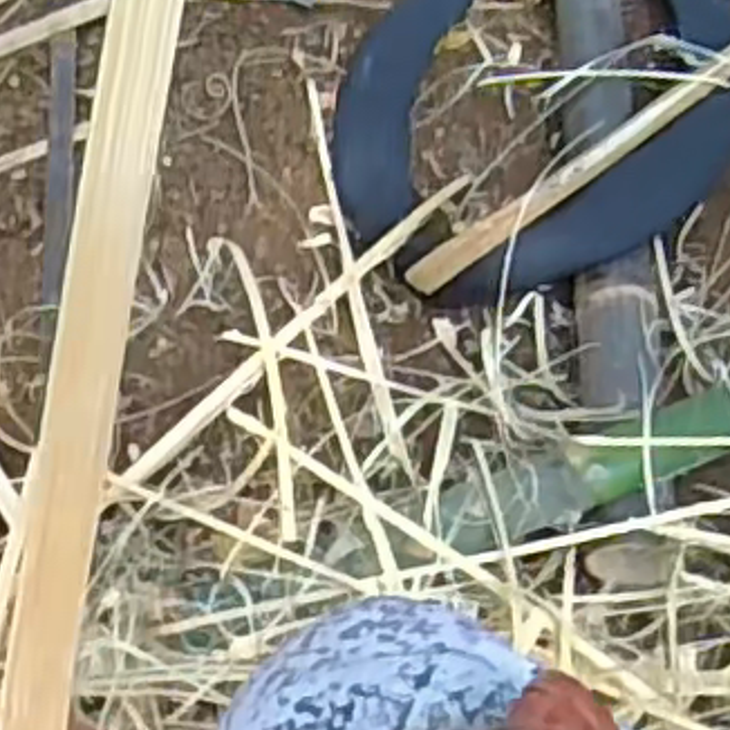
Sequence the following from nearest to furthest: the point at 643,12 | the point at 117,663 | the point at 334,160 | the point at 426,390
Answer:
the point at 117,663 → the point at 426,390 → the point at 334,160 → the point at 643,12

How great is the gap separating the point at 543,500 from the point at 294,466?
172 mm

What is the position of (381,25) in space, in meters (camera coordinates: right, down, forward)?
(0.016, -0.320, 1.174)

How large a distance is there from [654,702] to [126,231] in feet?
2.247

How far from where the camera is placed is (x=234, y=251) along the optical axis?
100.4 cm

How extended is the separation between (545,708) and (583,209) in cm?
73.9

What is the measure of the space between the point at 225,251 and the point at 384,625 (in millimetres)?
647

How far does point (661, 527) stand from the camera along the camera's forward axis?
33.24 inches

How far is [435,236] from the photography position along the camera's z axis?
3.429 feet

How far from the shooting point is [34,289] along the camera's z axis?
1.003m

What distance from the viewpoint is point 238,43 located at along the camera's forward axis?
1139mm

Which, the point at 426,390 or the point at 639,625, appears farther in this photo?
the point at 426,390

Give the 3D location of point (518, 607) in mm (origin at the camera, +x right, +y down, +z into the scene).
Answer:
(99, 156, 814)

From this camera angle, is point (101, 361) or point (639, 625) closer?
point (101, 361)

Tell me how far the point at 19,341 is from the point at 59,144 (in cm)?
18.3

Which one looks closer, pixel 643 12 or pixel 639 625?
pixel 639 625

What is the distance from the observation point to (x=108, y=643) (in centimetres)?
81.8

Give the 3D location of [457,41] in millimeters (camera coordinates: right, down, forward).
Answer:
(91, -317, 1222)

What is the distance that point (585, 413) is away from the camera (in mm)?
900

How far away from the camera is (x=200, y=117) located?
109.7 centimetres

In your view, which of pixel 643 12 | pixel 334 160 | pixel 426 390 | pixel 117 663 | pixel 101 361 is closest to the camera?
pixel 101 361

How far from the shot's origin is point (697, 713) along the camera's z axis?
840 millimetres

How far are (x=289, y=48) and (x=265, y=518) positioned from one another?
50.7 centimetres
